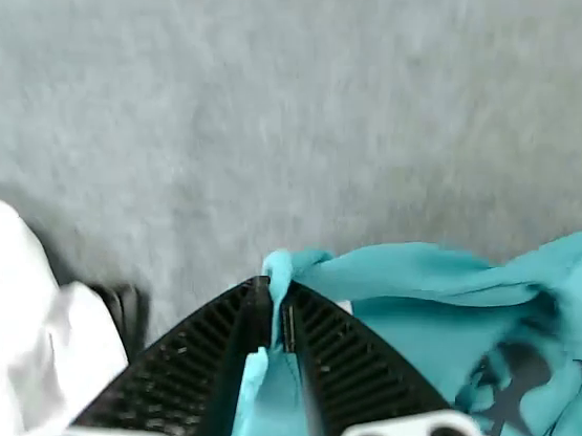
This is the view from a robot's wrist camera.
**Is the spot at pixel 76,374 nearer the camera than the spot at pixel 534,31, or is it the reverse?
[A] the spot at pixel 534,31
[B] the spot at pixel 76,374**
[B]

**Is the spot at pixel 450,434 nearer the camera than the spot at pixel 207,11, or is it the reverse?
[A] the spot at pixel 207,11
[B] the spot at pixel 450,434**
[B]

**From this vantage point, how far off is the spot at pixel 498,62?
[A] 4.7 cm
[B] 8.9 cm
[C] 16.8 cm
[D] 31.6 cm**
[D]

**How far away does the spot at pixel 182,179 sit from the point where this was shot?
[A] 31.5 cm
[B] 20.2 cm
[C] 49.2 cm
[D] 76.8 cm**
[A]

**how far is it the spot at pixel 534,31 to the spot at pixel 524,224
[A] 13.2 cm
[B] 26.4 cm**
[A]

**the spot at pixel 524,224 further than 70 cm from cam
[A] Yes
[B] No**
[B]

